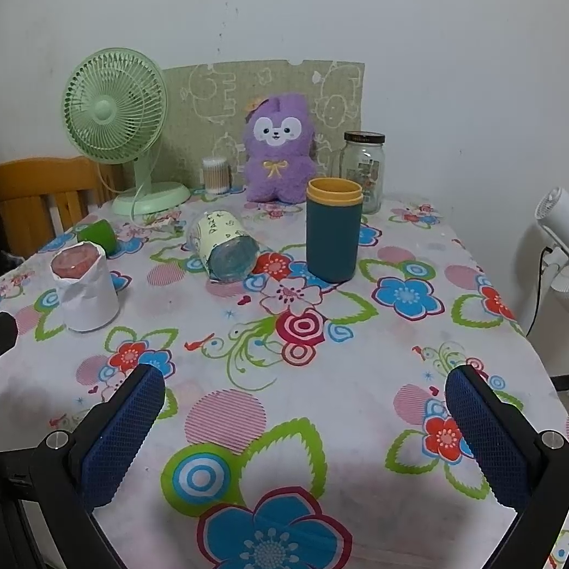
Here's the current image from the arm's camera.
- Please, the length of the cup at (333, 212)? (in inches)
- 4.8 in
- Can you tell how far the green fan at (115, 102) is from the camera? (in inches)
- 17.4 in
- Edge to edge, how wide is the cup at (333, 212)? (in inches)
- 2.3 in
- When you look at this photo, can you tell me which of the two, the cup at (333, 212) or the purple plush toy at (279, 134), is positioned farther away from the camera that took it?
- the purple plush toy
